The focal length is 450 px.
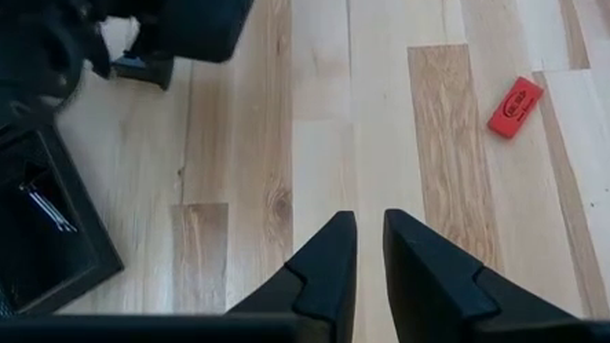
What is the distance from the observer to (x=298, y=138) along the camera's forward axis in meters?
0.316

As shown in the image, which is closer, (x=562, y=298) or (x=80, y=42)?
(x=80, y=42)

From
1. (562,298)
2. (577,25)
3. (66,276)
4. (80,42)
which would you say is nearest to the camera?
(80,42)

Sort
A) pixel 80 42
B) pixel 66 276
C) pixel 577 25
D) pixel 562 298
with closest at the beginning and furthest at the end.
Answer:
pixel 80 42, pixel 562 298, pixel 66 276, pixel 577 25

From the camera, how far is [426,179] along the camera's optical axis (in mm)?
299

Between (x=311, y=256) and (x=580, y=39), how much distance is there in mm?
338

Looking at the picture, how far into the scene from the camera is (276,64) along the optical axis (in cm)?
33.6

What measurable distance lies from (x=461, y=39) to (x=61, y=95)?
26.8 centimetres

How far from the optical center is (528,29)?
0.327 m

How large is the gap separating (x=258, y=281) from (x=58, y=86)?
15.9cm

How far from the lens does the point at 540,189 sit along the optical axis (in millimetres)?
289

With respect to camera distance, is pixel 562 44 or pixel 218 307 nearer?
pixel 218 307

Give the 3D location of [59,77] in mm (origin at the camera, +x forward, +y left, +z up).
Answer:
(210, 113, 43)

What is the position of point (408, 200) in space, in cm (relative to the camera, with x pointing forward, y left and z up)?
(29.6, -6.9, -1.9)

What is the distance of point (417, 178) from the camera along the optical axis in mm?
300

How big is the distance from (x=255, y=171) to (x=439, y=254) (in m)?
0.241

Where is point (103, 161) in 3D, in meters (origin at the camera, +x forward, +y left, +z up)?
(0.324, 0.142, 0.007)

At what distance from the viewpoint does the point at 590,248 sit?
0.275 meters

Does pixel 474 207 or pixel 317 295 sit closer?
pixel 317 295

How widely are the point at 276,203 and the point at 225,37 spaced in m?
0.114

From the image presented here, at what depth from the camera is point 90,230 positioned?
30.2 centimetres

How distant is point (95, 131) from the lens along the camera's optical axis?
33.2 cm

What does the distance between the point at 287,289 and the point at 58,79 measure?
0.190 m
